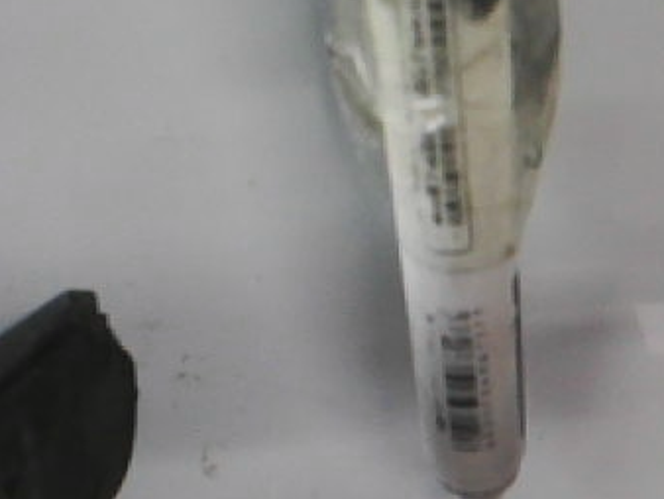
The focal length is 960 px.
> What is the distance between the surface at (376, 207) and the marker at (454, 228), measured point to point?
30 mm
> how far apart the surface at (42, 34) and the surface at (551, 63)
67 mm
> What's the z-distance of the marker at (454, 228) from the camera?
115 mm
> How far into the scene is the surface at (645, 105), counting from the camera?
135 mm
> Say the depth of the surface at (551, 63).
124 mm
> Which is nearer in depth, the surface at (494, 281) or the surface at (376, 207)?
the surface at (494, 281)
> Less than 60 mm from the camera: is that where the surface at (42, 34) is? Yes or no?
no
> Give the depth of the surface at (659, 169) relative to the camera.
140 mm
